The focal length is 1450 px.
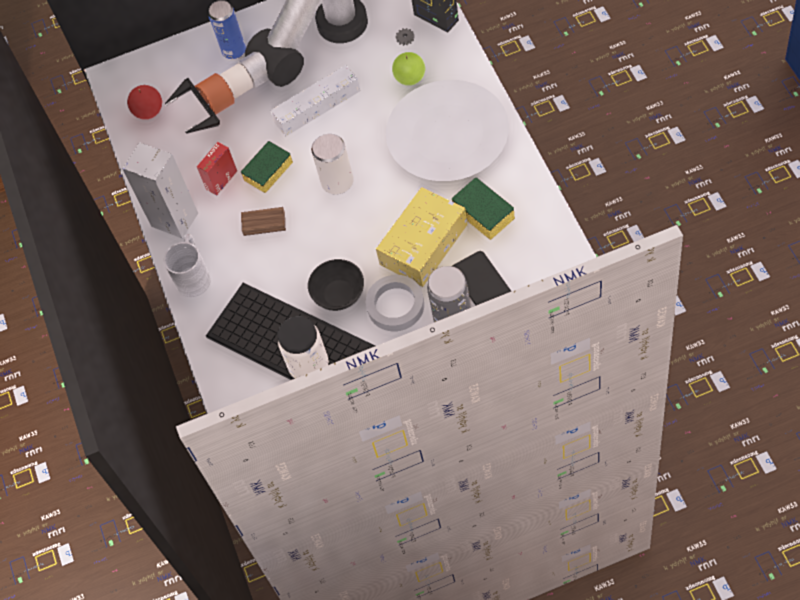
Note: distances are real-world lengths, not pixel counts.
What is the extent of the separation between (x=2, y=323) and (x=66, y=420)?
36.5cm

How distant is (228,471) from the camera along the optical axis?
225.6 cm

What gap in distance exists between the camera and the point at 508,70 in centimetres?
412.8

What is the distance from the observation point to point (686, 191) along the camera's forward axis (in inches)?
152.24

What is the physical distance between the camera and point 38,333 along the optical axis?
12.750ft

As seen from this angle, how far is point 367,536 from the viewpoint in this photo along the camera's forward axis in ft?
8.827

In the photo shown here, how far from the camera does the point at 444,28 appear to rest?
3.024 metres

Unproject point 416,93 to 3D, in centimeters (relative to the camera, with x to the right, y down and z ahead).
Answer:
(3.4, -42.0, 294.5)

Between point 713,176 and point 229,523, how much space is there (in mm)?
1568

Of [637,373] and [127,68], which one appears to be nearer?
[637,373]

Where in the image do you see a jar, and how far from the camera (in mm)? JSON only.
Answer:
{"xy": [447, 292], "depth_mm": 2567}

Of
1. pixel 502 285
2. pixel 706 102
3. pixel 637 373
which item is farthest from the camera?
pixel 706 102

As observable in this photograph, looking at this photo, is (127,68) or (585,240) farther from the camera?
(127,68)

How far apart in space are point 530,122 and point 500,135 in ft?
3.883

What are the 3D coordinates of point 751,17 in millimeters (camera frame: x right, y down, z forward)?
(999, -803, 4120)

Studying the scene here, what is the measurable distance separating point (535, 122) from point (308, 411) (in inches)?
79.61

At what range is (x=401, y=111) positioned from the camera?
2929mm

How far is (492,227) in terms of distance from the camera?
2743 millimetres
